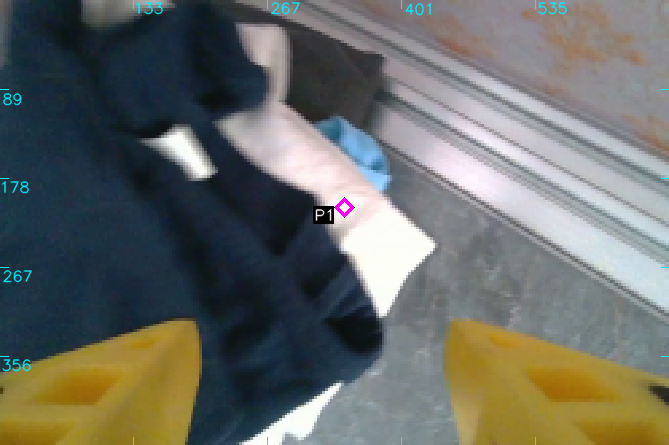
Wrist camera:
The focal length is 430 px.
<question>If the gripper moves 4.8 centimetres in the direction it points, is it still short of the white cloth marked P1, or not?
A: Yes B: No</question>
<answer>A: Yes</answer>
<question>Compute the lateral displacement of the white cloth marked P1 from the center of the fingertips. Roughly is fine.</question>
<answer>right: 1 centimetre</answer>
